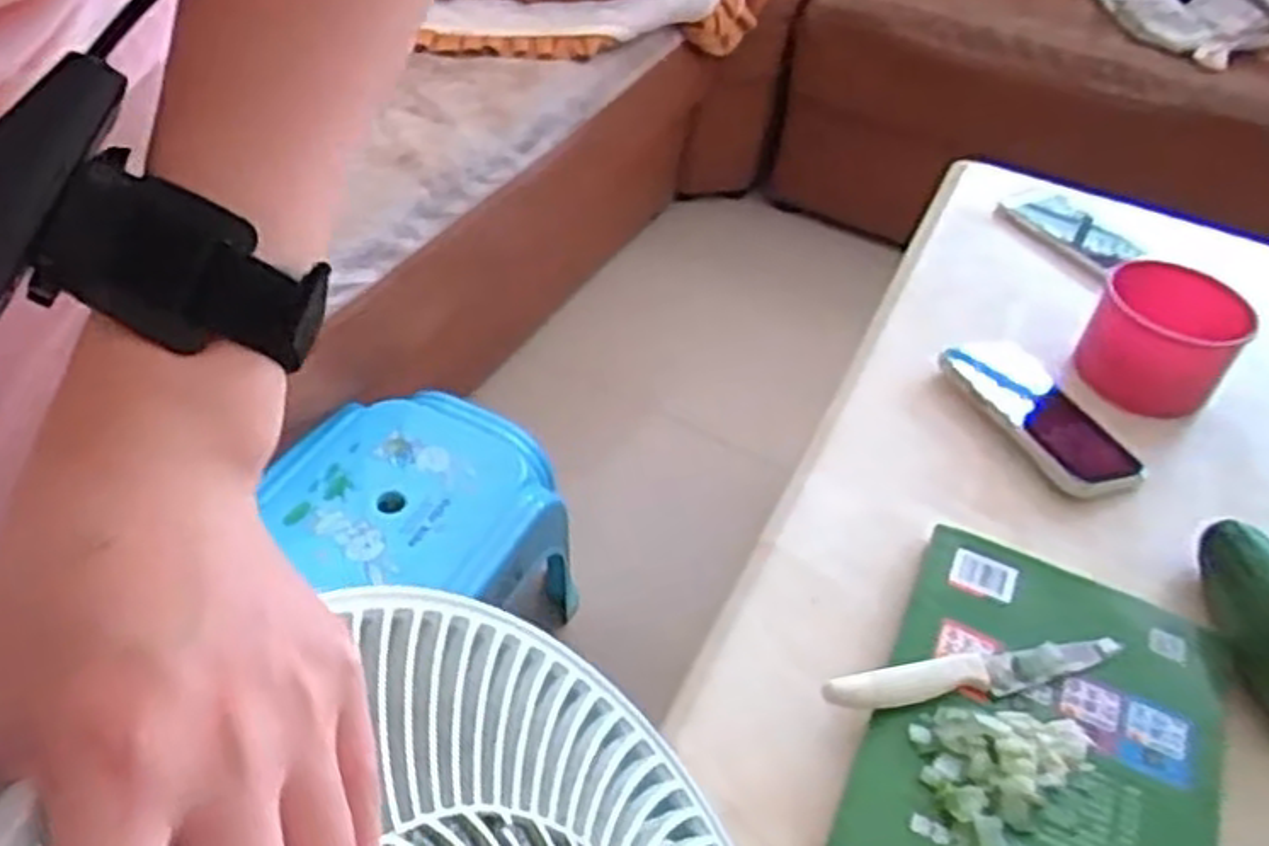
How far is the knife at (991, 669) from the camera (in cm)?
56.4
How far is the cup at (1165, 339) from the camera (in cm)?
75.5
